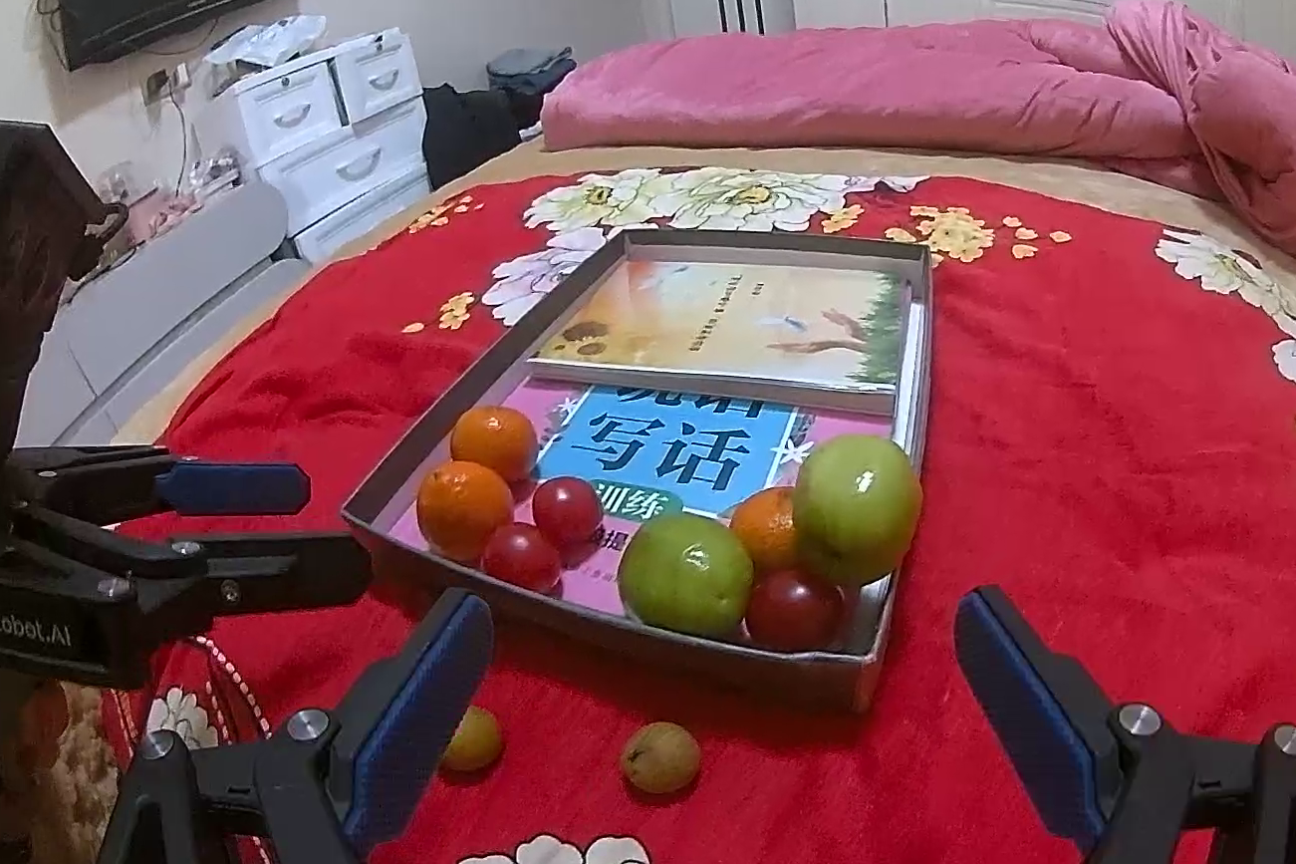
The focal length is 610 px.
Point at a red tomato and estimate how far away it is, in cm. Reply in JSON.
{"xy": [794, 607], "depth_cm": 17.9}
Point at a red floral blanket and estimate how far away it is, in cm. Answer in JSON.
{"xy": [1133, 522], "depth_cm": 21.4}
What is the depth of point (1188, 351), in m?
0.278
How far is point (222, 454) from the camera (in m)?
0.309
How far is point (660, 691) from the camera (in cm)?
19.2
